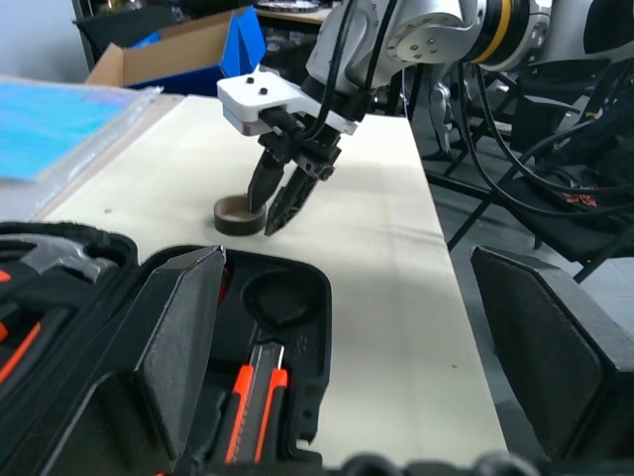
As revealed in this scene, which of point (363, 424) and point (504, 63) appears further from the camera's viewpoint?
point (504, 63)

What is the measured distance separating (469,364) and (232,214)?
23.8 cm

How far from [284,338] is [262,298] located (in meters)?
0.037

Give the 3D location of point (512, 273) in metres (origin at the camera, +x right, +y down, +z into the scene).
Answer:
(0.042, 0.007, 0.083)

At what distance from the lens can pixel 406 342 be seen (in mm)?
274

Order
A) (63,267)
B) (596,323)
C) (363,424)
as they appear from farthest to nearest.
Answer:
(63,267), (363,424), (596,323)

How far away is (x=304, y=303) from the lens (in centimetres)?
27.2

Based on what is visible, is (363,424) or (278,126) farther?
(278,126)

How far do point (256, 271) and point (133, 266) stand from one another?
8.7 cm

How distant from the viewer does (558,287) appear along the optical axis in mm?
72

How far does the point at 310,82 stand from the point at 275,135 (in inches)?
1.85

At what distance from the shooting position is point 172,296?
0.069m

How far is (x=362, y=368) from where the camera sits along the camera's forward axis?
254 mm

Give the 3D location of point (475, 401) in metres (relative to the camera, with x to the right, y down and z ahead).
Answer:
(0.099, 0.101, 0.241)

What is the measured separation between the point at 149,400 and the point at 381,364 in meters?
0.216

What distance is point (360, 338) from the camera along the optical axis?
0.273 m

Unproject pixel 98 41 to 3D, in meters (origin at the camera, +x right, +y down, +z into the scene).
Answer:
(-0.522, -0.475, 0.927)

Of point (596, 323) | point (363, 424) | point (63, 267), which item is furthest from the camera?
point (63, 267)

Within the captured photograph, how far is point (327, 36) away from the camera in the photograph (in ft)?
0.905

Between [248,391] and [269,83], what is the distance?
207 millimetres

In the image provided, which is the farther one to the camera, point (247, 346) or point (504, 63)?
point (504, 63)

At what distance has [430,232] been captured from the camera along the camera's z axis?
1.270 ft

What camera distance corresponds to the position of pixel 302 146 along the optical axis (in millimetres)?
294
